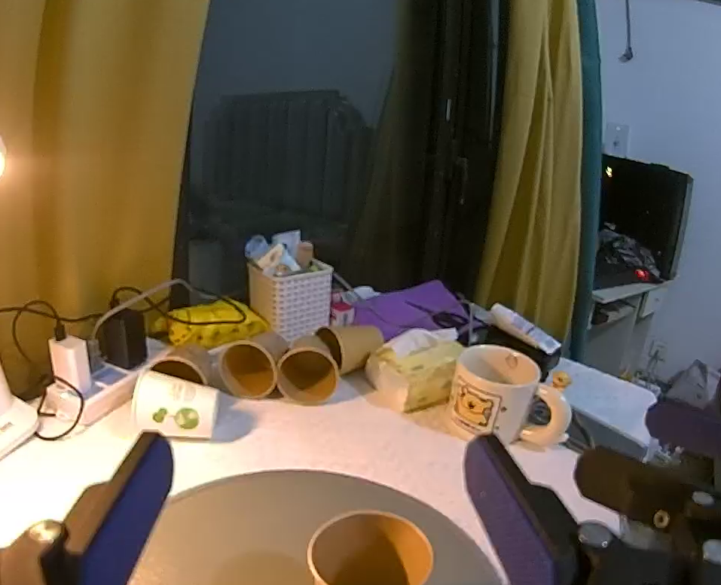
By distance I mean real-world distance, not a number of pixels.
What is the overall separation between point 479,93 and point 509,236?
39.9cm

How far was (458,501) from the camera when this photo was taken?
401 mm

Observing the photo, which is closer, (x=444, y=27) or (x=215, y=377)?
(x=215, y=377)

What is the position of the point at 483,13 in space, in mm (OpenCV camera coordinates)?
(359, -780, 1088)

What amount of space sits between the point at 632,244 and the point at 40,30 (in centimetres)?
188.4

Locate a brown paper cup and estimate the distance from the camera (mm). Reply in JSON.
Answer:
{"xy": [367, 580], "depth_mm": 277}

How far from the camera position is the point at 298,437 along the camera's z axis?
0.47 m

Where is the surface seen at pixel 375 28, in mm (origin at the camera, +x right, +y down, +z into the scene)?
(57, -726, 1120)

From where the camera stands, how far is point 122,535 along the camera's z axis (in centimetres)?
7.7

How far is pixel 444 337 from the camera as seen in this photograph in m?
0.60

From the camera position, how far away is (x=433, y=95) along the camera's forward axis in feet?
3.91

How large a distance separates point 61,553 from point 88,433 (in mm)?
441

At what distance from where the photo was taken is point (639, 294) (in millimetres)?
1500

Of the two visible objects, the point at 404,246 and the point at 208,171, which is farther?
the point at 404,246

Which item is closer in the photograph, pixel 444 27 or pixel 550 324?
pixel 444 27

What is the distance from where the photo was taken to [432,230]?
1.26 metres

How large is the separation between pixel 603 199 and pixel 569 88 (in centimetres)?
77.7

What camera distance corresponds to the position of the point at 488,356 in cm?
54.4
